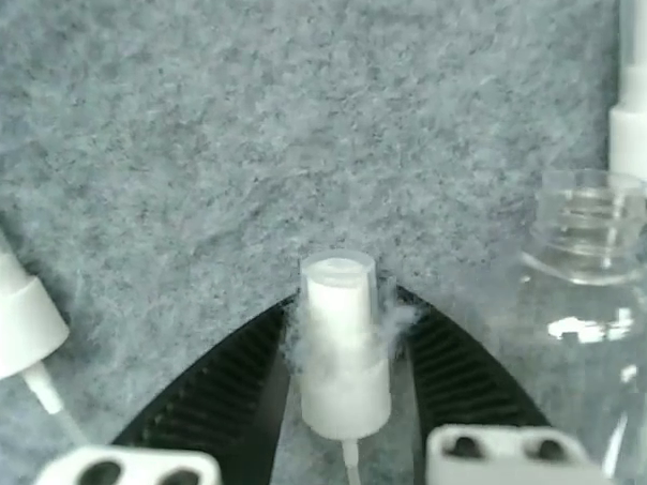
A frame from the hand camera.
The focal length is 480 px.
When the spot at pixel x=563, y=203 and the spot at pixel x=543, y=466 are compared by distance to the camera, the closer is the spot at pixel x=543, y=466.
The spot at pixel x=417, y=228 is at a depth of 125 mm.
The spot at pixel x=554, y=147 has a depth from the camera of 115 mm.
